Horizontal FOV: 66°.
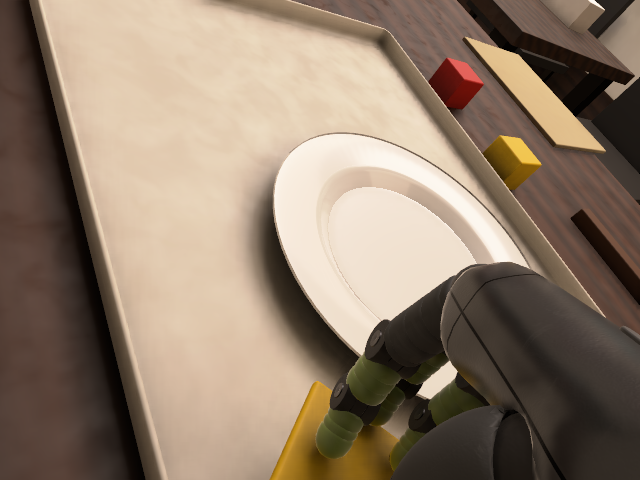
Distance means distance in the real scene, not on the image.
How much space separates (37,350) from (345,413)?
5.15 inches

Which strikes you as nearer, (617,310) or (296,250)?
(296,250)

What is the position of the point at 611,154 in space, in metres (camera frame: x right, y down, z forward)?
(1.025, -0.301, 1.737)

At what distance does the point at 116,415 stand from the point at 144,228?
0.100 m

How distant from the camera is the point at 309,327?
0.914 feet

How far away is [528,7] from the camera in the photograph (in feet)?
4.743

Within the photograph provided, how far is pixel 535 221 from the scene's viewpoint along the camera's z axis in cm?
51.3

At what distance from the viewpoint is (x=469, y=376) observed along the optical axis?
0.382 feet

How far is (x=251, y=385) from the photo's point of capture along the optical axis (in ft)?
0.785

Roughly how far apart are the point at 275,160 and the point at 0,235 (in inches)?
7.17

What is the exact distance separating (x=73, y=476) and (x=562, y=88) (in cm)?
268.0

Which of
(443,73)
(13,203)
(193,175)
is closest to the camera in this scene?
(13,203)

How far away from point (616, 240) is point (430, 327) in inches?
21.45

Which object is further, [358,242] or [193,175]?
[358,242]

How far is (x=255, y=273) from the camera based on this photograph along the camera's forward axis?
28.4 cm

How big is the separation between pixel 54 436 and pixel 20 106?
0.188 m

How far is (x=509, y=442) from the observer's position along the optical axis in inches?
3.48

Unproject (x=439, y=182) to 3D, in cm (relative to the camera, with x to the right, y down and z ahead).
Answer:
(10.2, -4.9, 42.0)

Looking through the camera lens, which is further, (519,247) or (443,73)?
(443,73)

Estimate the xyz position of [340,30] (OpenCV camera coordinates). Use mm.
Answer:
(23, -235, 555)

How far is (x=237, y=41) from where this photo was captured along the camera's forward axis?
436 mm

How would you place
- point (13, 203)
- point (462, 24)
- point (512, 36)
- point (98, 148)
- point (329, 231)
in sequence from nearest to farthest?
point (13, 203) → point (98, 148) → point (329, 231) → point (462, 24) → point (512, 36)

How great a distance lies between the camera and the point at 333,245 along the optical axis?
0.321 m
